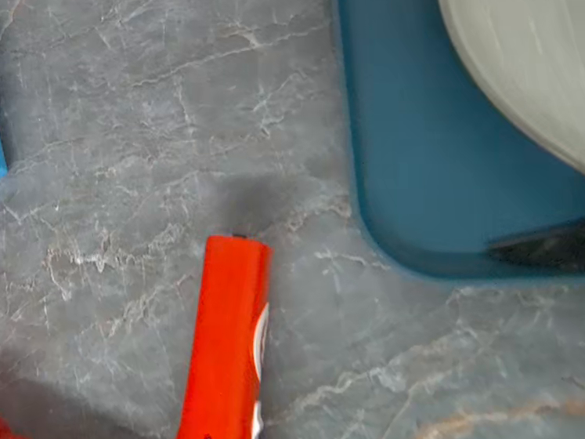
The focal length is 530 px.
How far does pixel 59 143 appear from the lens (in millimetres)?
281

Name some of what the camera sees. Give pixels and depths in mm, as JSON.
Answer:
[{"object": "teal tray", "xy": [413, 119], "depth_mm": 266}, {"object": "red flashlight", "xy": [222, 404], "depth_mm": 222}]

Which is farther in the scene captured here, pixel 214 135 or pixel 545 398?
pixel 214 135

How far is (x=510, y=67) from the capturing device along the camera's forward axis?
0.25 metres

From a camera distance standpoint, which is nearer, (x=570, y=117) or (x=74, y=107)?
(x=570, y=117)

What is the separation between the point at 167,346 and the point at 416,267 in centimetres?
11.8

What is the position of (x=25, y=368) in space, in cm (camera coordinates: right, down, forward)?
(-14.4, 7.8, 26.5)

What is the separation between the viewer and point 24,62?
0.29 metres

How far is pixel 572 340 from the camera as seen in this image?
0.26m

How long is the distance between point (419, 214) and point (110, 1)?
0.647 ft

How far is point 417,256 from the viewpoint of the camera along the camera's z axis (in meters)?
0.26

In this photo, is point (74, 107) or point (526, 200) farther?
point (74, 107)

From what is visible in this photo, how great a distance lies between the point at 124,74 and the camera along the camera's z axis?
0.934 feet

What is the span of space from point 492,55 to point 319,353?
13.7 centimetres

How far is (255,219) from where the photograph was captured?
10.62 inches

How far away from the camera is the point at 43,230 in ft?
0.90

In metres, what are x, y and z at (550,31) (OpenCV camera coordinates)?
(0.098, -0.073, 0.258)

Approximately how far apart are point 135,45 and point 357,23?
0.12 meters
